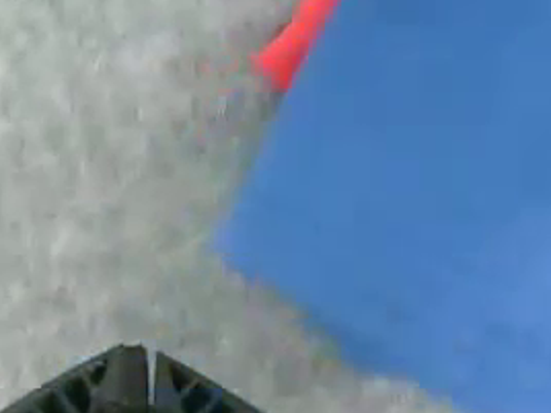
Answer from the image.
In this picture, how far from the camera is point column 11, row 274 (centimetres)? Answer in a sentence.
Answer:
The z-distance from the camera to point column 11, row 274 is 25.8cm.
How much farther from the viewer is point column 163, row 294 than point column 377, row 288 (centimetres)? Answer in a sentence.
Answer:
The camera's distance to point column 163, row 294 is greater than its distance to point column 377, row 288 by 4.7cm.
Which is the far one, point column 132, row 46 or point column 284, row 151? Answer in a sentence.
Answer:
Of point column 132, row 46 and point column 284, row 151, the one sitting further away is point column 132, row 46.
